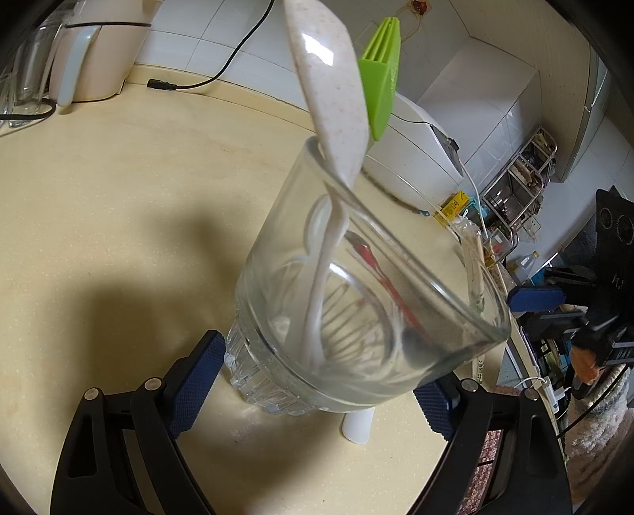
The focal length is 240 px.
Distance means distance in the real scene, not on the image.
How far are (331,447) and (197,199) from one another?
0.206m

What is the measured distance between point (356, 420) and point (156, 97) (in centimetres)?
51.7

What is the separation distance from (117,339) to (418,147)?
497mm

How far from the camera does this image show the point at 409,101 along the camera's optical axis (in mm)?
398

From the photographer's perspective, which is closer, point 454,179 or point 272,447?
point 272,447

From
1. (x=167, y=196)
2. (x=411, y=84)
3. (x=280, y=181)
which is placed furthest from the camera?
(x=411, y=84)

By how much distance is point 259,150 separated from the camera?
31.9 cm

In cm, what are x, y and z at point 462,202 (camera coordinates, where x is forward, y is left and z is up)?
(61.8, -46.1, 20.0)

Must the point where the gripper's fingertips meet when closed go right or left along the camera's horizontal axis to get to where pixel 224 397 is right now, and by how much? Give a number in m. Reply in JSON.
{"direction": "left", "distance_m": 0.043}

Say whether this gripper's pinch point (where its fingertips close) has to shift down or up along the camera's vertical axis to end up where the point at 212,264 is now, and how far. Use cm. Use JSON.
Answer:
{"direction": "up", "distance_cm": 3.7}

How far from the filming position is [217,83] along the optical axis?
0.378 metres

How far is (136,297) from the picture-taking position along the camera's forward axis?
0.109m

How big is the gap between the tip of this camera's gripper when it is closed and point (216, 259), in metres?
0.081

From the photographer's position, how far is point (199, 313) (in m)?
0.126

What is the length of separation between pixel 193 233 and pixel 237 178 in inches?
4.20

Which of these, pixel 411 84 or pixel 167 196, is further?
pixel 411 84

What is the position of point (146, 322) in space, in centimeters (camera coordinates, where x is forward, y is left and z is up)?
(10.5, 8.6, -2.8)

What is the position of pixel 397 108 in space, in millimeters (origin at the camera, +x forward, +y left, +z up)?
(389, -172, 320)

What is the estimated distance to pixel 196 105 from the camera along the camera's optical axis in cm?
33.2

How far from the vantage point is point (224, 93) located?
0.403 m

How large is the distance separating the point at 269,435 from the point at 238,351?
0.047 metres

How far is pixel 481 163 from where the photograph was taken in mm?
551

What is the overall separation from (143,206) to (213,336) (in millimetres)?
122

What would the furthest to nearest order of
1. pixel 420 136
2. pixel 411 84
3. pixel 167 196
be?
pixel 411 84, pixel 420 136, pixel 167 196

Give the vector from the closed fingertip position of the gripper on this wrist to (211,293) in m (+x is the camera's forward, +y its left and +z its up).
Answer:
(0.008, 0.060, 0.020)

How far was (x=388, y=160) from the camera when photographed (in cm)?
43.5

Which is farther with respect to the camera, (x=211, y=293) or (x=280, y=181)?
(x=280, y=181)
